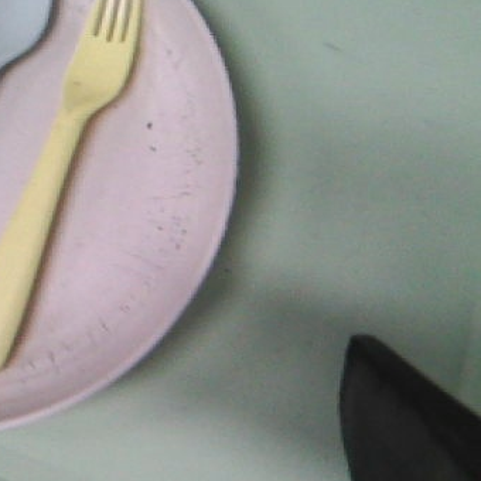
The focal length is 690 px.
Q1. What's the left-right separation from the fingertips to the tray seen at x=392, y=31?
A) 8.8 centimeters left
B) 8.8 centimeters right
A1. B

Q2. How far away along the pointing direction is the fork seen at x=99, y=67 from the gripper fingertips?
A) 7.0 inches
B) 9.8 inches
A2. A

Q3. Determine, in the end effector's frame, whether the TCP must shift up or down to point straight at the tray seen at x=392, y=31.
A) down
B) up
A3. B

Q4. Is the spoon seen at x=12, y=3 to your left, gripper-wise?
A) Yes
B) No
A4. A

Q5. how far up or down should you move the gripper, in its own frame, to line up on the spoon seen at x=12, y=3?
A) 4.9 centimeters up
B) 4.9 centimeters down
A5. A

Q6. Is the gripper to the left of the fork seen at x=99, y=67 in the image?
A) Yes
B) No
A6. B

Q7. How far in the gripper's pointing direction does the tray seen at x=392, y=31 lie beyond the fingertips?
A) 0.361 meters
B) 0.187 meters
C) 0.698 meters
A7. B

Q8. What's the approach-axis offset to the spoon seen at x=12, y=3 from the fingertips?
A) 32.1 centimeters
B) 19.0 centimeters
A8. B

